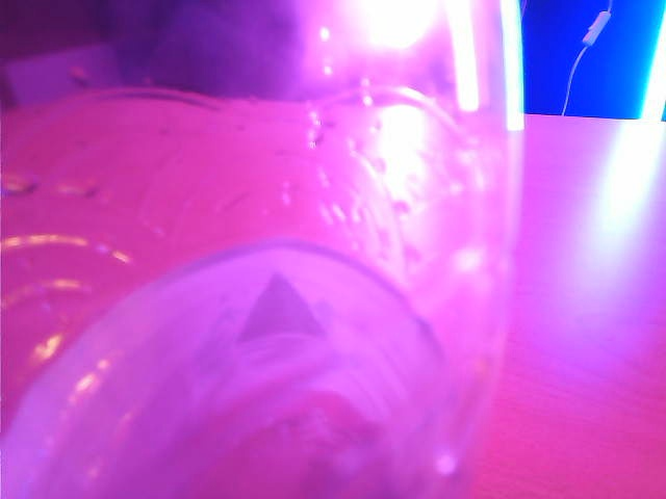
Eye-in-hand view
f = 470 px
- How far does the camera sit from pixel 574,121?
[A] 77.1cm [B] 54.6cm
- [B] 54.6cm
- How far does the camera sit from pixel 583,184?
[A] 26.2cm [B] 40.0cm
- [B] 40.0cm
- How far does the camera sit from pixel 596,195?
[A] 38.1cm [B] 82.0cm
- [A] 38.1cm
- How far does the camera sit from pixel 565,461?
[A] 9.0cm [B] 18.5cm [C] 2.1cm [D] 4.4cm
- [B] 18.5cm
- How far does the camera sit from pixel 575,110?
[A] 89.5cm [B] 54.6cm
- [A] 89.5cm
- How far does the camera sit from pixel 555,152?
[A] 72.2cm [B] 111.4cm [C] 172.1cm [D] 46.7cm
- [D] 46.7cm
